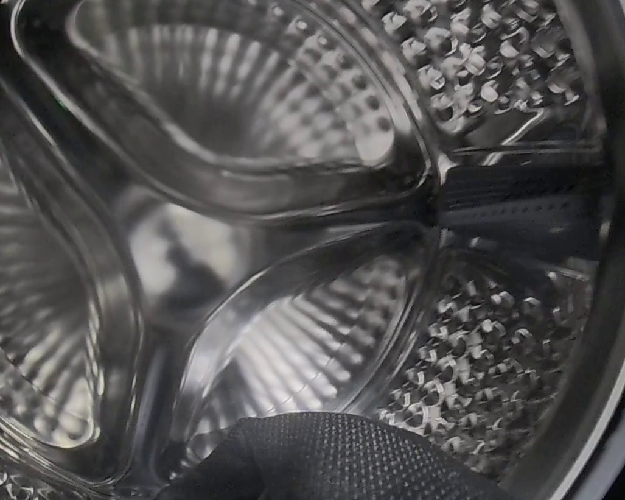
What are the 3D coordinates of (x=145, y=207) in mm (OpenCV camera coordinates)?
(-112, -31, 200)

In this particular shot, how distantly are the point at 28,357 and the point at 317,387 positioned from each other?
27.8cm

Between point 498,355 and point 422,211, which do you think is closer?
point 498,355

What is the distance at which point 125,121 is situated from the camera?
0.634 ft

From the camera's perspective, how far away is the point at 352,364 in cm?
33.3

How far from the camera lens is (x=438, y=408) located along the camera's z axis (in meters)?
0.27

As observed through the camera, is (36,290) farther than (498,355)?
No

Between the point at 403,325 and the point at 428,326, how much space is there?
29 mm

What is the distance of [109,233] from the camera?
194 mm

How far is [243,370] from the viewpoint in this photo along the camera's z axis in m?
0.26

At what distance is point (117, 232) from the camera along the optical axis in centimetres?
19.5

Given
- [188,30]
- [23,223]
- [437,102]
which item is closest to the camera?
[23,223]

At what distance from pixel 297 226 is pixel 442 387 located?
0.20 meters

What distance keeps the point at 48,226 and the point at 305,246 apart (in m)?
0.19

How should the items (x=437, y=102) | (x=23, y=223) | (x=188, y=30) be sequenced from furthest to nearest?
(x=437, y=102) > (x=188, y=30) > (x=23, y=223)

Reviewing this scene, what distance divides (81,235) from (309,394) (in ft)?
0.85

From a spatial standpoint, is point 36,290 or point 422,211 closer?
point 36,290

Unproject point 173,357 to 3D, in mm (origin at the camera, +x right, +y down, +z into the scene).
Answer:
(-110, 82, 226)

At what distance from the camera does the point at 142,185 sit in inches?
7.77

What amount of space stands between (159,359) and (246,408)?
10.5 centimetres

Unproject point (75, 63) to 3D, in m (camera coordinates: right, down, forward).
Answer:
(-0.164, -0.139, 0.178)

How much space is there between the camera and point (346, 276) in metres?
0.30

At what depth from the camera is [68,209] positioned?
0.18 metres
